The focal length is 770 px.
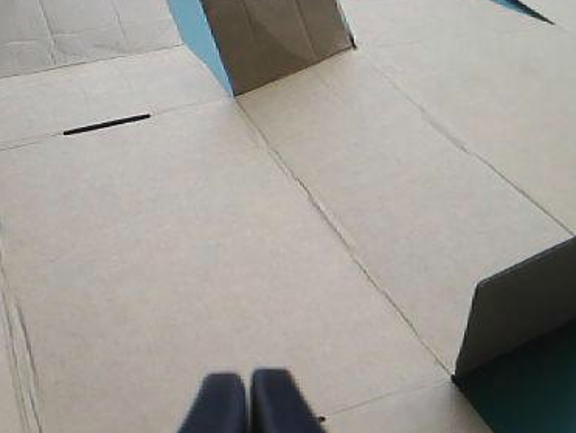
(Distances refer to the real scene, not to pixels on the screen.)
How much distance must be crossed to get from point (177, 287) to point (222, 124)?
6.32 inches

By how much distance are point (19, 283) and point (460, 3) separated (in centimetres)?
45.3

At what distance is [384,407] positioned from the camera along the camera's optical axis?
33.4 cm

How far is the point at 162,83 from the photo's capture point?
0.559 meters

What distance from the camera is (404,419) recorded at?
0.330 m

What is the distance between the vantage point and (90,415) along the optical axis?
1.069 ft

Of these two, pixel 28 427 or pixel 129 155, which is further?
pixel 129 155

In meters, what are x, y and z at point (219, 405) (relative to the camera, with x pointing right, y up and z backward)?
(-0.009, -0.025, -0.102)

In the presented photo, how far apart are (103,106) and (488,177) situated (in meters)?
0.262

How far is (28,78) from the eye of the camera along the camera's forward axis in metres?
0.563

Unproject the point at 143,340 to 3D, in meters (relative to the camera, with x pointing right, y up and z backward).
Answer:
(-0.068, -0.059, -0.357)

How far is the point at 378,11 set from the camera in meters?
0.655

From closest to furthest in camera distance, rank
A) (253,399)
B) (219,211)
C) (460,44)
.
(253,399)
(219,211)
(460,44)

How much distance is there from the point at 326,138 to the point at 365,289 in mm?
142

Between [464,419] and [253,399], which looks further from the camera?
[464,419]

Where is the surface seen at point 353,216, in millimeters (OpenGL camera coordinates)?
(37, 0, -436)

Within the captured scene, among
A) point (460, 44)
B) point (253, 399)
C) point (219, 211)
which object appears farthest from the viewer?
point (460, 44)

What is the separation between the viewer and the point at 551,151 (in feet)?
1.601

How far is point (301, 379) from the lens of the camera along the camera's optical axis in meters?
0.343

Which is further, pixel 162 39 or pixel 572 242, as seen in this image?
pixel 162 39

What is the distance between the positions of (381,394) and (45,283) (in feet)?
0.581

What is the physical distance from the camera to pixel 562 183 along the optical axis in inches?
18.18

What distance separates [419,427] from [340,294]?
0.270ft
